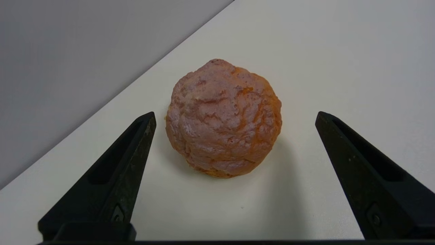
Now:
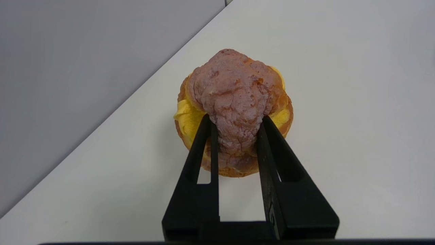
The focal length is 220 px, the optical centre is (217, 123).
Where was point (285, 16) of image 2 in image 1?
[302, 12]
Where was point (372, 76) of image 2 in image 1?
[420, 86]
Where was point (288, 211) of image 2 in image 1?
on the gripper
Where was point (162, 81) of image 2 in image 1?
[146, 86]
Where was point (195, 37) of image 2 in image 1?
[191, 35]
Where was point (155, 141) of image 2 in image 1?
hidden
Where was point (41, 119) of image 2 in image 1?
out of view
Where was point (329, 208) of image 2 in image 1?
on the gripper
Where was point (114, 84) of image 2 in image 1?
[77, 85]
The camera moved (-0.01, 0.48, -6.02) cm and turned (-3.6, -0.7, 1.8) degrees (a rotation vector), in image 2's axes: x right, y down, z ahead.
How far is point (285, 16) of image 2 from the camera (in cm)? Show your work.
In image 1: (302, 12)
Lens distortion: small
Without the rotation = (302, 12) rotated by (3.6, 0.7, -1.8) degrees = (304, -9)
Disparity in y = -9 − 16 = -25 px
Pixels from centre = -9 − 123 = -132 px
Depth = (focal length × move down − pixels from centre × move ahead) / disparity = (220 × 0.48 − (-132) × (-6.02)) / (-25) = (105.6 − 794.64) / (-25) = -689.04 / (-25) = 27.6 cm
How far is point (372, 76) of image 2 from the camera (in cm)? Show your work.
In image 1: (420, 86)
Lens distortion: small
Without the rotation = (420, 86) rotated by (3.6, 0.7, -1.8) degrees = (426, 64)
Disparity in x = 426 − 372 = 54 px
Pixels from centre = 426 − 217 = 209 px
Depth = (focal length × move right − pixels from centre × move ahead) / disparity = (220 × (-0.01) − 209 × (-6.02)) / 54 = (-2.2 − (-1258.18)) / 54 = 1255.98 / 54 = 23.3 cm
